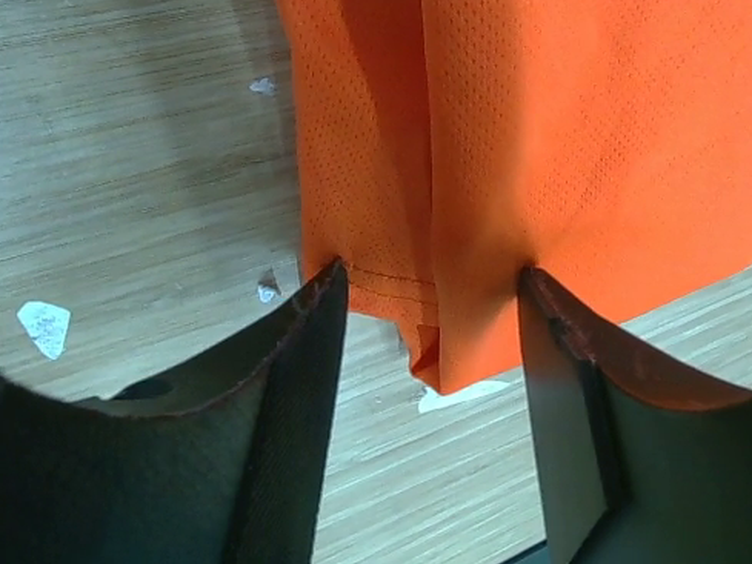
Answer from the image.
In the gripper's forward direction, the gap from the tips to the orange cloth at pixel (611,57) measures 3.3 cm.
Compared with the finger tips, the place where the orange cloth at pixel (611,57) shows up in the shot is higher.
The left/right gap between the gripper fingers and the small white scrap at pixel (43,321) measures 8.5 cm to the left.
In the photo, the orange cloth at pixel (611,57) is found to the right of the gripper.
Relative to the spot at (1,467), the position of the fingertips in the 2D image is higher.
